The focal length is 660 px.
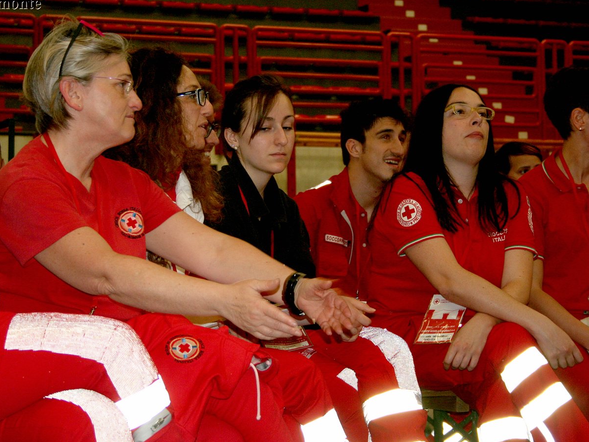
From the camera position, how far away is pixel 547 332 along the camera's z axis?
241 centimetres

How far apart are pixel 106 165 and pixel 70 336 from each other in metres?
0.77

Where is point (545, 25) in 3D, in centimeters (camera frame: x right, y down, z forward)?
(391, -305, 1055)

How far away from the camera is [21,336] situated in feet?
4.54

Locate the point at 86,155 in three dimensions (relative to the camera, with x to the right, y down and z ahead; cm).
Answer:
(-60, -19, 191)

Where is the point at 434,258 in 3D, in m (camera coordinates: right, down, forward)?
(0.52, 0.14, 2.50)

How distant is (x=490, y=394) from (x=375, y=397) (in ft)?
1.28

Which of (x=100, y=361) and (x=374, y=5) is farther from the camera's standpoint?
(x=374, y=5)

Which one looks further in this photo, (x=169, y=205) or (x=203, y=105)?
(x=203, y=105)

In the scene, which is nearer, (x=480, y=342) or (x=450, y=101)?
(x=480, y=342)

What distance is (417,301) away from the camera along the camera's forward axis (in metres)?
2.63

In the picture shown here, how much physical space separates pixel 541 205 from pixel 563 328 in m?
0.57

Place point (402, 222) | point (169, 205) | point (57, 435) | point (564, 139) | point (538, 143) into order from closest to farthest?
point (57, 435)
point (169, 205)
point (402, 222)
point (564, 139)
point (538, 143)

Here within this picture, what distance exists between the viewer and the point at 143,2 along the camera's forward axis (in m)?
7.57

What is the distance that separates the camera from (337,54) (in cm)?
835

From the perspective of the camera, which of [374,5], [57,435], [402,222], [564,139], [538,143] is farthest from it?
[374,5]

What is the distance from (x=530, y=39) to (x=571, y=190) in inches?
203

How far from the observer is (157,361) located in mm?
1554

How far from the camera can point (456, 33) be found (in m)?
10.0

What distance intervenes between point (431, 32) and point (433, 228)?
7836 mm

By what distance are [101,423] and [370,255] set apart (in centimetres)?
170

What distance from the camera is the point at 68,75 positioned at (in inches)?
73.9

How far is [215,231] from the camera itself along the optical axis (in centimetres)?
205
